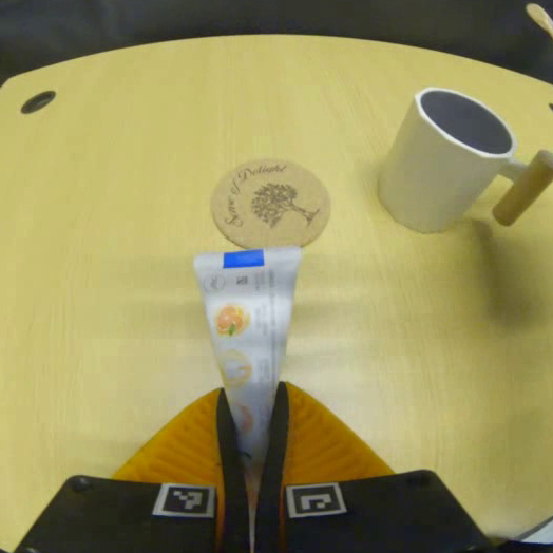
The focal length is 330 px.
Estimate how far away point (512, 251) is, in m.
0.310
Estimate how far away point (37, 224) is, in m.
0.326
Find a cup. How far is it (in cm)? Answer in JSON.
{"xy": [451, 152], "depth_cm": 22.2}
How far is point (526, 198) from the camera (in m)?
0.242
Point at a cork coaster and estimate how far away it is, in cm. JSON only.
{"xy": [268, 202], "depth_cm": 33.8}
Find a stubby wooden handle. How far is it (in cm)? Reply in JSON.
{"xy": [527, 186], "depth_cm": 23.2}
